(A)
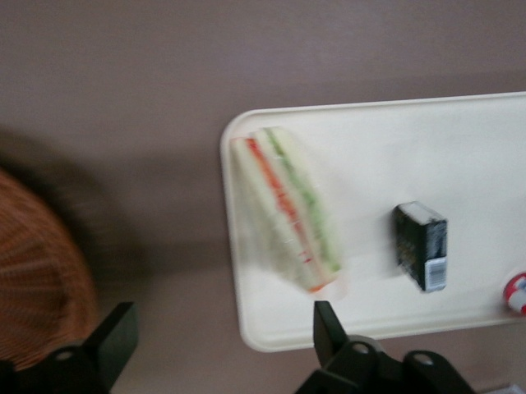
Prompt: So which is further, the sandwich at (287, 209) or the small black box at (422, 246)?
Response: The small black box.

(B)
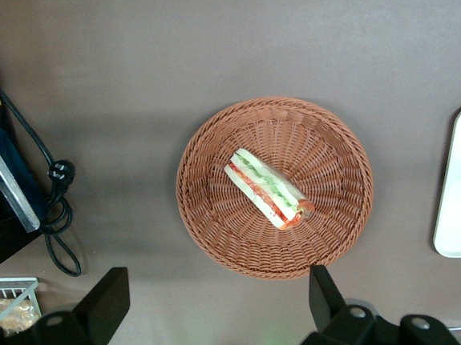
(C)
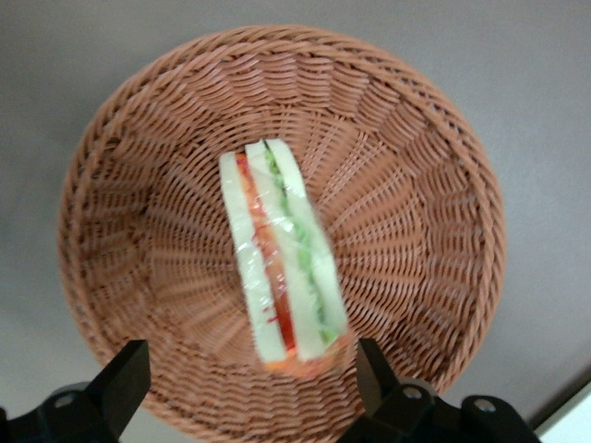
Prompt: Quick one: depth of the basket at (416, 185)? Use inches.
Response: Around 10.1 inches.

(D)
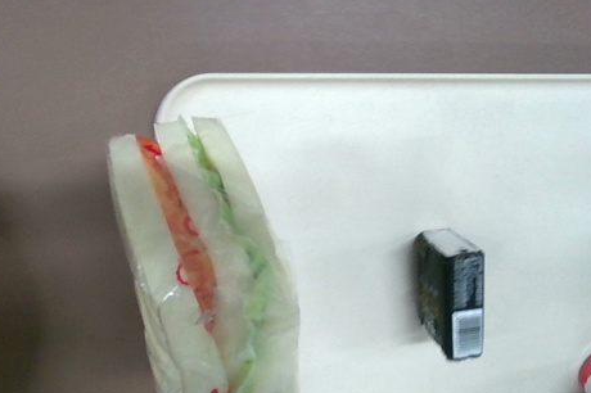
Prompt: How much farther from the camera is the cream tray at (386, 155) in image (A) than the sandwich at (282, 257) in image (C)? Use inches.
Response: 5.2 inches.

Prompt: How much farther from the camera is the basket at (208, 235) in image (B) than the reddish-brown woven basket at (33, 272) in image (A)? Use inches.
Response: 7.9 inches.

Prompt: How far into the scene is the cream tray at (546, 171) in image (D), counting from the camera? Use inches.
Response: Around 13.7 inches.

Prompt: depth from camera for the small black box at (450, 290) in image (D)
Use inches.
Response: Around 12.3 inches.

